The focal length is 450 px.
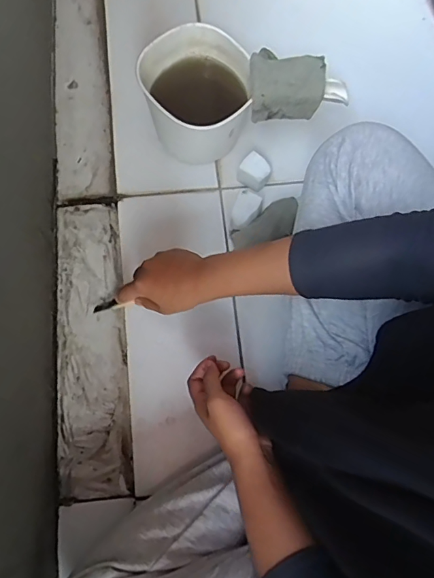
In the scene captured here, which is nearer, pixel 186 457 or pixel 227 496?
pixel 227 496

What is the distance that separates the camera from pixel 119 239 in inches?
25.25

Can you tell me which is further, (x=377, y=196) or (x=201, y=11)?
(x=201, y=11)

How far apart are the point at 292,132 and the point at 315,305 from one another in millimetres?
331

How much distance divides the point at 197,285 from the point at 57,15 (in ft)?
1.85

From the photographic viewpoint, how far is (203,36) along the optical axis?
1.963ft

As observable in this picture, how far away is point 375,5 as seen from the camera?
30.01 inches

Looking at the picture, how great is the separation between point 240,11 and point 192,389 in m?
0.64

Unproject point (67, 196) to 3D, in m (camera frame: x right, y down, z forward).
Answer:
(-0.217, -0.134, 0.658)

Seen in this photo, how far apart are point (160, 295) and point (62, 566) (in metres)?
0.33

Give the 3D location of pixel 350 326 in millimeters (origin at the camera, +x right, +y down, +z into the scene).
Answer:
(140, 39, 475)

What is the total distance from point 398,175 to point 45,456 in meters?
0.50

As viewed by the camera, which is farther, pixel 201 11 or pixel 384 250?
pixel 201 11

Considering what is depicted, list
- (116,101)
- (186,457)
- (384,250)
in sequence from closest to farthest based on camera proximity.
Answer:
(384,250) < (186,457) < (116,101)

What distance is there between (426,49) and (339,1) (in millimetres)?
166

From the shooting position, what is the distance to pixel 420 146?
2.277 ft

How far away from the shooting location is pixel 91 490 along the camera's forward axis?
0.56 m

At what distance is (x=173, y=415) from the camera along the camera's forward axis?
1.878 feet

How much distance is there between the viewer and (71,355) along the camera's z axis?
599 millimetres

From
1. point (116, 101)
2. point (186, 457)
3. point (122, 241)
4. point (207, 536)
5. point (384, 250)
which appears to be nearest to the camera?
point (384, 250)

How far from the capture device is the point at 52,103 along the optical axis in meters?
0.69

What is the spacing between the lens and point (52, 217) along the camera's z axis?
25.25 inches

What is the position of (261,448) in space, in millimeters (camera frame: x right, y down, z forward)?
(44, 158, 449)
